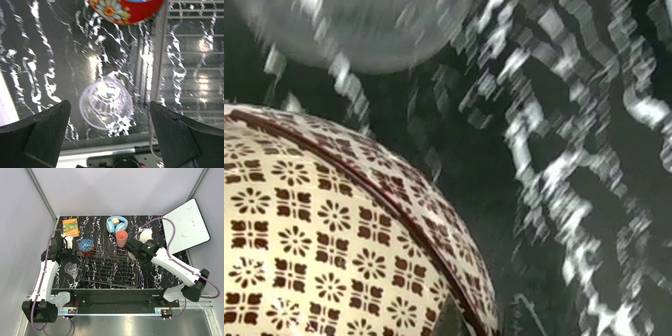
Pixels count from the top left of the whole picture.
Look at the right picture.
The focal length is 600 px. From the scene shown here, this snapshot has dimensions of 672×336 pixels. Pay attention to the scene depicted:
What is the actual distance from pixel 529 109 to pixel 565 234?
3.48 inches

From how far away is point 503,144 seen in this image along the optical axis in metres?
0.40

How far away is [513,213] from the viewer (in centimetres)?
39.6

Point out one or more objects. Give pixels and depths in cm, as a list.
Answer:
- beige-brown bowl (235, 270): 17.5 cm

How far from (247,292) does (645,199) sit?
307 mm

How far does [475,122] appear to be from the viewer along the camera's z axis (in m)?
0.40

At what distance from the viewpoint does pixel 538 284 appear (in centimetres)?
39.1

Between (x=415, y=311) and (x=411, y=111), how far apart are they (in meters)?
0.25

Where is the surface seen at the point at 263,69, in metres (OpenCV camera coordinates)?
(-0.113, -0.060, 0.388)

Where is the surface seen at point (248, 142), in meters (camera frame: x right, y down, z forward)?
(-0.049, -0.006, 0.154)

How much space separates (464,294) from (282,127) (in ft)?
0.16

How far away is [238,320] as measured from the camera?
0.579ft

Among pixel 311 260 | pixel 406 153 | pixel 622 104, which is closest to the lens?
pixel 311 260

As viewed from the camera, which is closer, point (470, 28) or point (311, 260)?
point (311, 260)

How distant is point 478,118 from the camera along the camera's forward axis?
40.3 cm

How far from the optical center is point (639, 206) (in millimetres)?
410

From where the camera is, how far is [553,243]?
15.64 inches

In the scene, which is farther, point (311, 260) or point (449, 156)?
point (449, 156)
